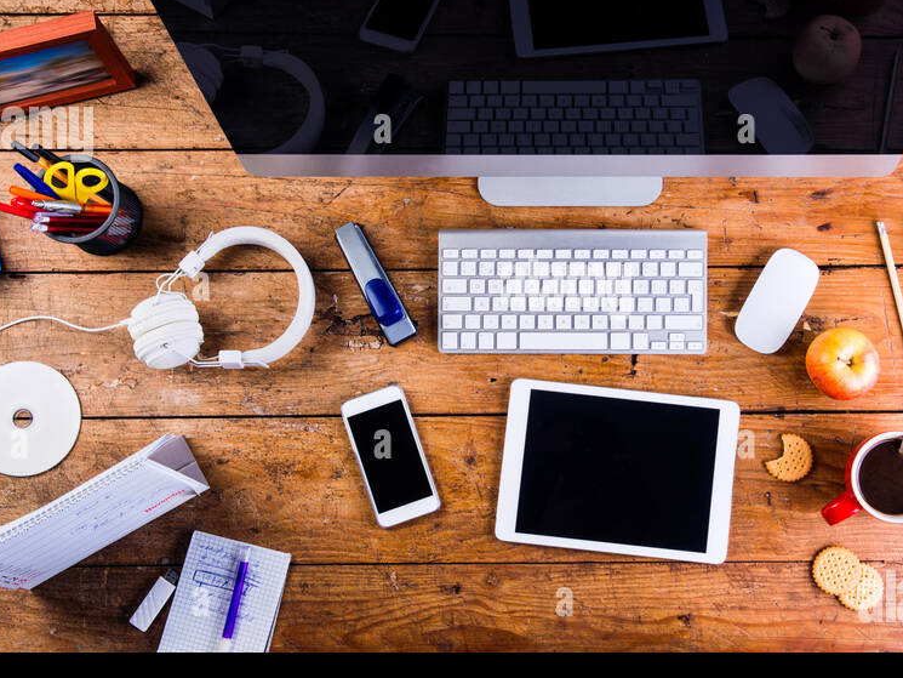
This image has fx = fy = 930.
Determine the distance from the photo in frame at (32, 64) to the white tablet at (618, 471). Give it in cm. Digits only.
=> 71.5
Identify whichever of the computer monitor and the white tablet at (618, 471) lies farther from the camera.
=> white tablet
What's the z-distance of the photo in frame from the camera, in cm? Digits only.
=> 93.1
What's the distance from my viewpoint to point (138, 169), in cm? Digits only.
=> 97.3
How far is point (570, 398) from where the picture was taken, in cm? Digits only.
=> 95.3
